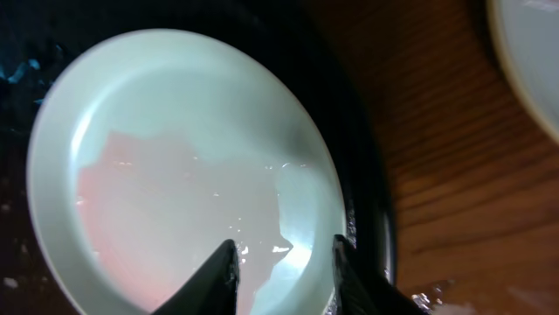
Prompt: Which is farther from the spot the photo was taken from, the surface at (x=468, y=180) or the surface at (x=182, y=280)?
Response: surface at (x=182, y=280)

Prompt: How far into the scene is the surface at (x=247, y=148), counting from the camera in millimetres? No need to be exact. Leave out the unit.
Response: 151

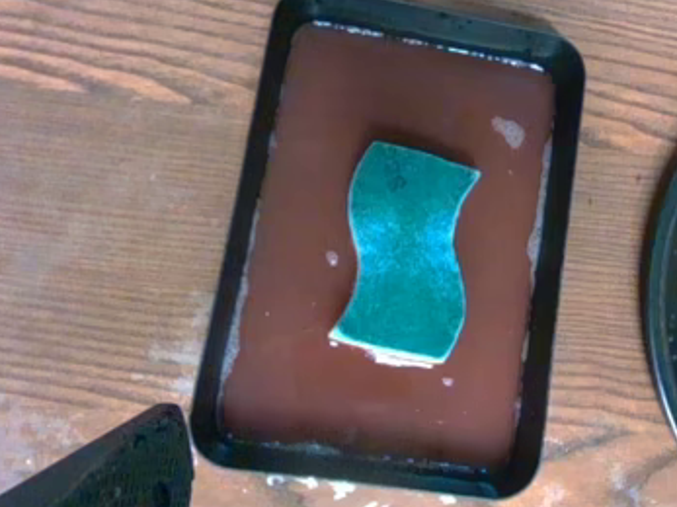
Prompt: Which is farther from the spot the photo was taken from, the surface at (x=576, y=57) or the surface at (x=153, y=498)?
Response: surface at (x=576, y=57)

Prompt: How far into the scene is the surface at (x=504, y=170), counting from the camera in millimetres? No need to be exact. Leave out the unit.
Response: 386

